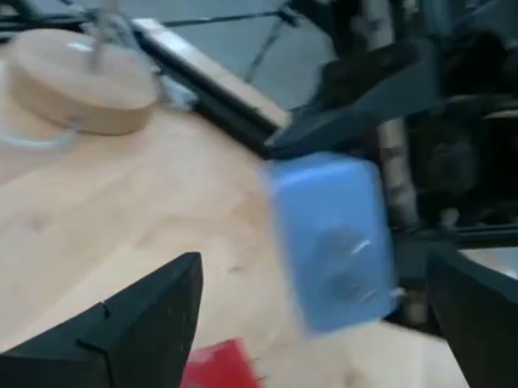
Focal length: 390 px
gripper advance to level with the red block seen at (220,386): 0.079 m
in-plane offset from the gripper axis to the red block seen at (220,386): left by 0.043 m, down by 0.126 m
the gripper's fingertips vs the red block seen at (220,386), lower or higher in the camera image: higher
